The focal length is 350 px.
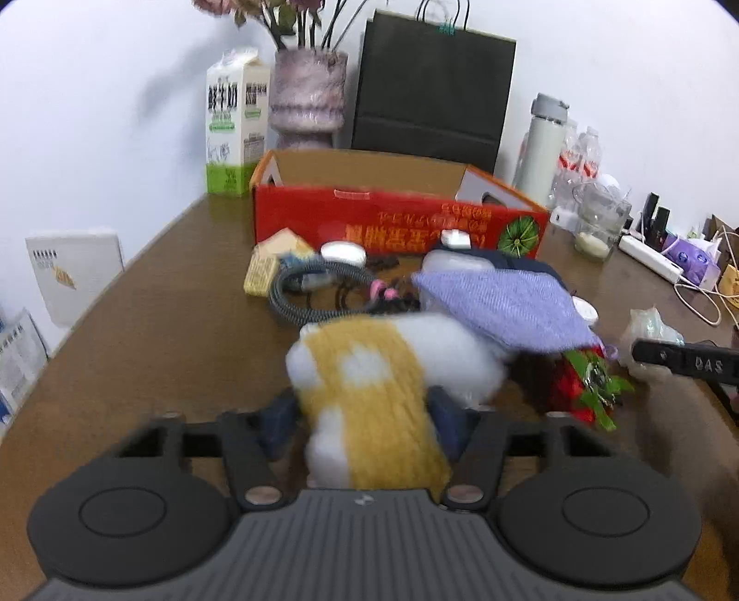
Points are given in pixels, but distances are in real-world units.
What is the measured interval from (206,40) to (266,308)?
0.63 metres

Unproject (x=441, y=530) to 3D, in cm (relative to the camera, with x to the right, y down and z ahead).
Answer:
(1.3, 3.8, 5.0)

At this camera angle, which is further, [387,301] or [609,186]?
[609,186]

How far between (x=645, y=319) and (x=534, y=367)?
111mm

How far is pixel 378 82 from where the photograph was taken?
476 millimetres

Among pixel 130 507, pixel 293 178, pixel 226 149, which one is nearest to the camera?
pixel 130 507

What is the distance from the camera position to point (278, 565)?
41 mm

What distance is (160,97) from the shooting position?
1.750ft

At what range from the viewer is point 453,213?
1.090 ft

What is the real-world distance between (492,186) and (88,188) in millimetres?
906

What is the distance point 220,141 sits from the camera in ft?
1.44

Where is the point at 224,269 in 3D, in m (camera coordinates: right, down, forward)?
(-0.132, -0.037, 0.300)

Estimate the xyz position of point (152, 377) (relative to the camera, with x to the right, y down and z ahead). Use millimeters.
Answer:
(-136, 43, 185)

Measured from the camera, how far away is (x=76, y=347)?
190mm

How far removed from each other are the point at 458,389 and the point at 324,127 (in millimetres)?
498

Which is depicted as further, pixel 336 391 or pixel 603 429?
pixel 603 429

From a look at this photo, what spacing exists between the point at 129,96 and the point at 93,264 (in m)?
0.47

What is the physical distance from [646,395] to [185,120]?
0.85 m

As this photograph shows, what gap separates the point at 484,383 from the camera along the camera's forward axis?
0.17 metres

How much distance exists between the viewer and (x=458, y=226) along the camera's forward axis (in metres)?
0.34

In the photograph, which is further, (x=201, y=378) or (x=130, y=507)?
(x=201, y=378)

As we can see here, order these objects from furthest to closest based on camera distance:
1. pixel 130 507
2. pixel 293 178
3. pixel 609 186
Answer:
pixel 609 186
pixel 293 178
pixel 130 507

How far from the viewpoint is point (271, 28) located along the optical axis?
1.284 ft
